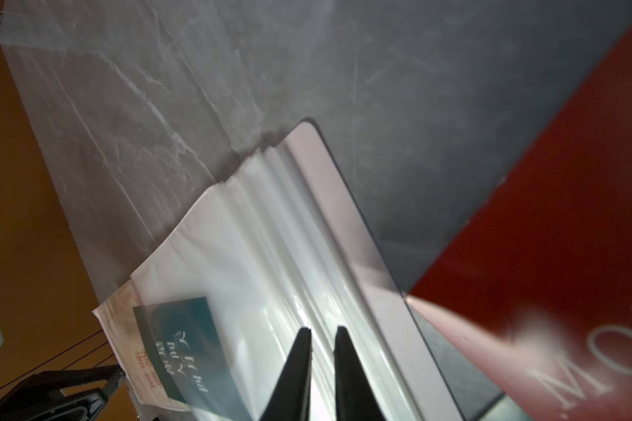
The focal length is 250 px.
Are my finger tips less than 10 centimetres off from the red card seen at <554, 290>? Yes.
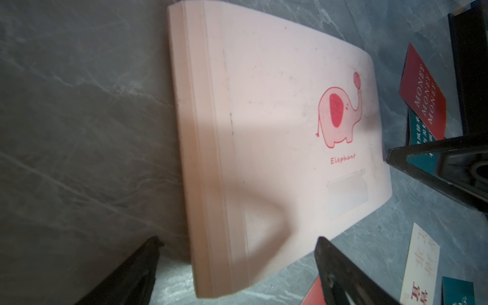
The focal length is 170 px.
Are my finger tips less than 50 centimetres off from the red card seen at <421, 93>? Yes.
